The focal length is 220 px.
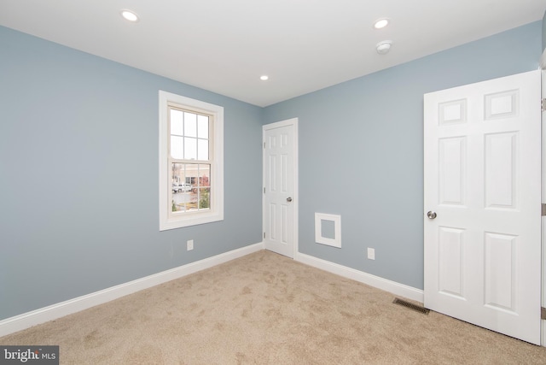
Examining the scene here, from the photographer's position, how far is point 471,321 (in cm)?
196

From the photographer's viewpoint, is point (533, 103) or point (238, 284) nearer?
point (533, 103)

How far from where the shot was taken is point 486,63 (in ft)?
6.55

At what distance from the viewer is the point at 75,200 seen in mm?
2180

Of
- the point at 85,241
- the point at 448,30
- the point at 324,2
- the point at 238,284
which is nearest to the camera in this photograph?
the point at 324,2

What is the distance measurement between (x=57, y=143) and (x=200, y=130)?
159cm

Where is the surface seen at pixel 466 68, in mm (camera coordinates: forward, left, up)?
(2090, -1830, 1074)

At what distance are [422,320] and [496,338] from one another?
49cm

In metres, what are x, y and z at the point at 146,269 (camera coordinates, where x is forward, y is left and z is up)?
(2.66, 1.53, -1.05)

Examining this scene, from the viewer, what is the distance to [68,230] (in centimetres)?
215

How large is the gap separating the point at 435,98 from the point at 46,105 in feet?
12.0

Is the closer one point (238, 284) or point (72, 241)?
point (72, 241)

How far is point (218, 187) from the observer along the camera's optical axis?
3385 millimetres

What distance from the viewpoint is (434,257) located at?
2.15 m

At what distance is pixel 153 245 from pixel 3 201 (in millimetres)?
1320

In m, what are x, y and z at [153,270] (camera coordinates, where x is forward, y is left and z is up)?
(2.72, 1.47, -1.08)

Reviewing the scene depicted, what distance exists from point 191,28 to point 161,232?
7.37 feet

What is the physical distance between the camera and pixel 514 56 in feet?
6.19

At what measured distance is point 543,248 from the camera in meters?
1.69

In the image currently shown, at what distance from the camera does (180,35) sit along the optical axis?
1966 millimetres

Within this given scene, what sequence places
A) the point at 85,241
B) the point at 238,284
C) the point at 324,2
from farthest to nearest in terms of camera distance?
the point at 238,284 → the point at 85,241 → the point at 324,2

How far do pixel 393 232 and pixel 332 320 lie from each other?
47.3 inches

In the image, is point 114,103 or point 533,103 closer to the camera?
point 533,103
